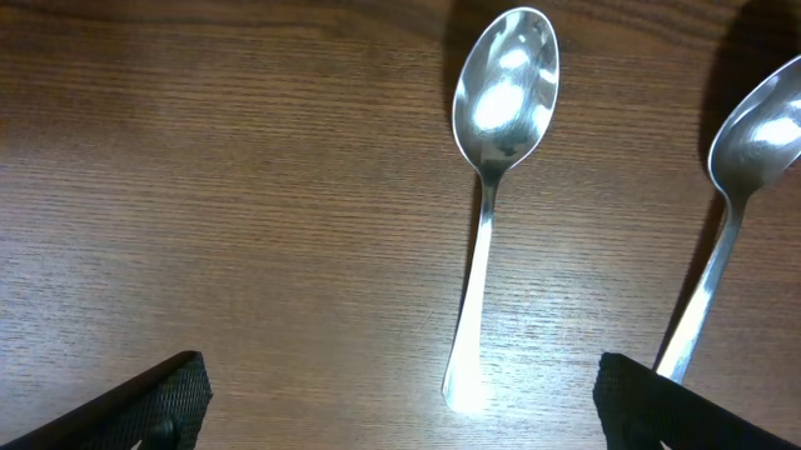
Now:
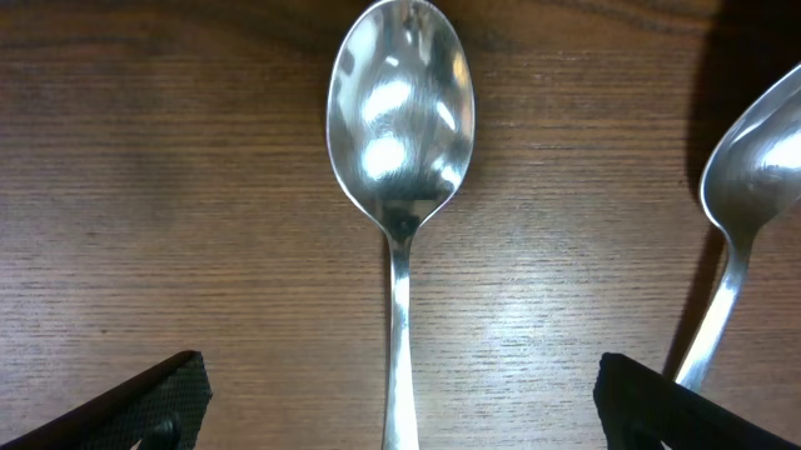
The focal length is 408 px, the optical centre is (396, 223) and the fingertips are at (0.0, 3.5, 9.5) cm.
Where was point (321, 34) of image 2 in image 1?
[452, 31]
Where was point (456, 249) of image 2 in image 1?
[527, 194]
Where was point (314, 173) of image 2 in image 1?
[434, 128]
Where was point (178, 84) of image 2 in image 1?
[350, 58]
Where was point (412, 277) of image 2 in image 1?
[494, 213]
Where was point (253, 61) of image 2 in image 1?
[404, 46]
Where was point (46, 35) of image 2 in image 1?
[270, 19]
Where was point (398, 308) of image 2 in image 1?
[483, 234]
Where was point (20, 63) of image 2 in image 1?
[248, 37]
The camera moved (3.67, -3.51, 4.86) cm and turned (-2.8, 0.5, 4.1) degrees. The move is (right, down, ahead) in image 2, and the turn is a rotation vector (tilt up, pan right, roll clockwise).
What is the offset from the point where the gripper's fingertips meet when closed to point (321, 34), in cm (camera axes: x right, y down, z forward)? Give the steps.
Same point in image 1: (452, 31)
Lens distortion: small
With the camera's turn undone = (452, 31) rotated by (2.8, -0.5, -4.1) degrees = (435, 3)
Shift in x = 435 − 321 = 114 px
Pixels from centre = 435 − 396 = 39 px
Depth = (focal length × move right − pixels from centre × move ahead) ÷ shift = (408 × 3.67 − 39 × 4.86) ÷ 114 = (1497.36 − 189.54) ÷ 114 = 1307.82 ÷ 114 = 11.5 cm
Right of the camera = (x − centre x) × depth ÷ focal length = (321 − 396) × 11.5 ÷ 408 = -2.1 cm
Down from the camera = (y − centre y) × depth ÷ focal length = (34 − 223) × 11.5 ÷ 408 = -5.3 cm
From the fingertips = (right, down, depth) − fingertips = (-2.1, -5.3, 11.5) − (0.0, 3.5, 9.5) = (-2.1, -8.8, 2.0) cm
Is that point where the fingertips would close? no
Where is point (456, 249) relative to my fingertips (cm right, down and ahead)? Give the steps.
Same point in image 1: (527, 194)
Lens distortion: small
With the camera's turn undone = (527, 194) rotated by (2.8, -0.5, -4.1) degrees = (521, 165)
Shift in y = 165 − 249 = -84 px
Pixels from centre = 165 − 223 = -58 px
Depth = (focal length × move down − pixels from centre × move ahead) ÷ shift = (408 × (-3.51) − (-58) × 4.86) ÷ (-84) = (-1432.08 − (-281.88)) ÷ (-84) = -1150.2 ÷ (-84) = 13.7 cm
Right of the camera = (x − centre x) × depth ÷ focal length = (456 − 396) × 13.7 ÷ 408 = 2.0 cm
Down from the camera = (y − centre y) × depth ÷ focal length = (249 − 223) × 13.7 ÷ 408 = 0.9 cm
From the fingertips = (right, down, depth) − fingertips = (2.0, 0.9, 13.7) − (0.0, 3.5, 9.5) = (2.0, -2.6, 4.2) cm
Is that point where the fingertips would close? no
